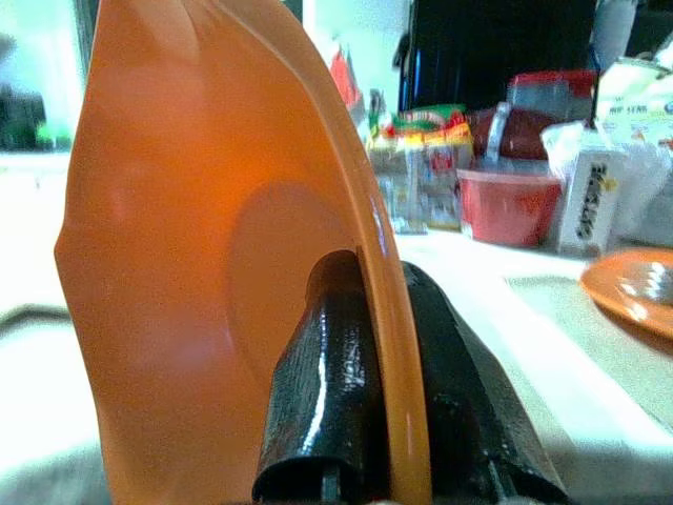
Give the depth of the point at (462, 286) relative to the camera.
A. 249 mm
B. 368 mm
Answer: B
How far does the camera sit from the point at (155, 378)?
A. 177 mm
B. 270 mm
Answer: A
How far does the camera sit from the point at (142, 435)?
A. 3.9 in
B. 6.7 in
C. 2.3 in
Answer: B
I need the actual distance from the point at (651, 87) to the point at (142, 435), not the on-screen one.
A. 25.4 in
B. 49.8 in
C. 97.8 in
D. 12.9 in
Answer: A
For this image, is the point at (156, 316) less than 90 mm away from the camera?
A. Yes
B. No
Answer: B
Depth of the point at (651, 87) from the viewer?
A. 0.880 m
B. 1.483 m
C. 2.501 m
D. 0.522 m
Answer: D
